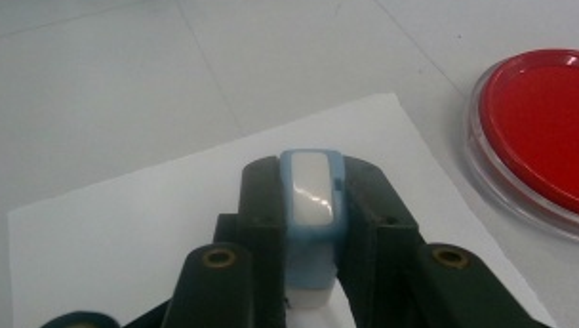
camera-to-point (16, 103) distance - 6 inches
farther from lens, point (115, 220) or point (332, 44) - point (332, 44)
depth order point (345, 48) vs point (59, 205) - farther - point (345, 48)
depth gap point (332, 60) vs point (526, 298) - 2 inches
